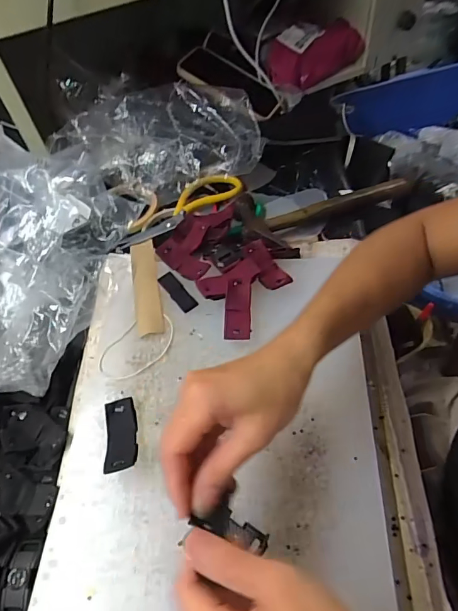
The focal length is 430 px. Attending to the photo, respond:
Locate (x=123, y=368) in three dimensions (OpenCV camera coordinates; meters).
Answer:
(-0.102, 0.060, 0.417)

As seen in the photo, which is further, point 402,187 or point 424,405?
point 402,187

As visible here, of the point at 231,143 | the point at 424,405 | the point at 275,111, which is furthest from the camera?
the point at 275,111

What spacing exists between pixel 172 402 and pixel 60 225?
0.280 m

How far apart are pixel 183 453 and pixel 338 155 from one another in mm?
533

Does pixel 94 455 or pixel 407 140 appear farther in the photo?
pixel 407 140

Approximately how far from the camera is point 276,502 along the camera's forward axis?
337 mm

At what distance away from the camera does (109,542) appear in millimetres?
330

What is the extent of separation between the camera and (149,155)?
0.586 meters

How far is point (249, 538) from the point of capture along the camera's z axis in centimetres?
31.8

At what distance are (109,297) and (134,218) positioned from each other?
165 mm

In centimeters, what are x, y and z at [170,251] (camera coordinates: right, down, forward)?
(-6.5, -6.1, 48.1)

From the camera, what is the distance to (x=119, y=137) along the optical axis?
2.004ft

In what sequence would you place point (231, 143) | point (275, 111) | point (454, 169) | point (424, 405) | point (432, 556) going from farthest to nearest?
point (454, 169) → point (275, 111) → point (231, 143) → point (424, 405) → point (432, 556)

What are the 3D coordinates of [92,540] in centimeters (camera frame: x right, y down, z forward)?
(-10.5, 18.0, 33.2)

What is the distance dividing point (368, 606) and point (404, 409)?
17.1 centimetres

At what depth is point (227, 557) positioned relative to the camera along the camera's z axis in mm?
232

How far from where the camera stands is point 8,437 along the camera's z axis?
0.409 metres

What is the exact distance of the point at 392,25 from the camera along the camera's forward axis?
0.713 metres

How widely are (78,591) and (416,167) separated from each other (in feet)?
2.753

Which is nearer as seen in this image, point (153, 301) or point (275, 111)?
point (153, 301)

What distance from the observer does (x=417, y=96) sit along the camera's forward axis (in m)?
0.903

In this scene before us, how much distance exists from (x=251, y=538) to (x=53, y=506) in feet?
0.542
